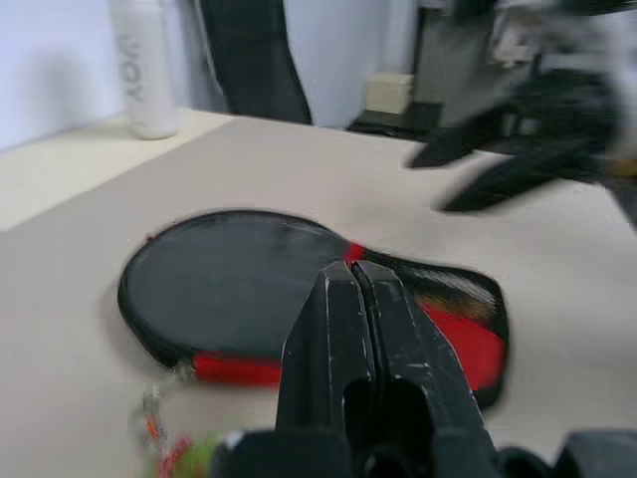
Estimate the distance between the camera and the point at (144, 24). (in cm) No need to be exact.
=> roughly 51 centimetres
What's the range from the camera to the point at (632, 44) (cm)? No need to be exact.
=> roughly 19 centimetres
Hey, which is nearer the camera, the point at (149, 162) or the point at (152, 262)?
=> the point at (152, 262)
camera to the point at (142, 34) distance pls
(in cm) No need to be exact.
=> roughly 52 centimetres
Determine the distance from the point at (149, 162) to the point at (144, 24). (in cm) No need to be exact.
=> roughly 19 centimetres
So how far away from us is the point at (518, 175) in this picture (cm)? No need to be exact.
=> roughly 20 centimetres
